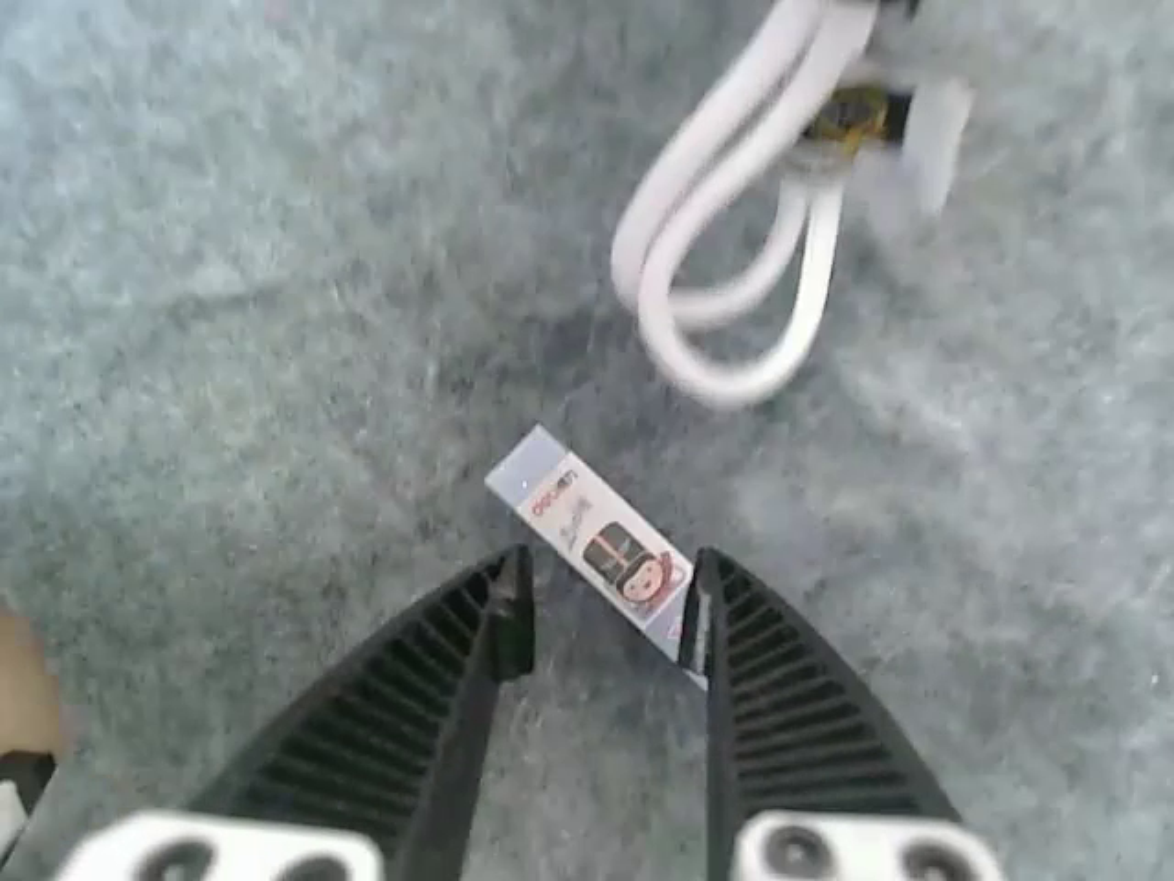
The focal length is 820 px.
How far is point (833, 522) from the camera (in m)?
0.182
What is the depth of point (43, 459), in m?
0.172
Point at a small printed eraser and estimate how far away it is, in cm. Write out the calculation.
Pixel: (543, 481)
Edge pixels: (578, 571), (635, 511)
Apparent size = √((635 - 578)² + (571 - 511)²) = 83 px
True size ≈ 1.7 cm
Distance = focal length × true size / apparent size = 820 × 1.7 / 83 = 16.8 cm
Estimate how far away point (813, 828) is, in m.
0.075
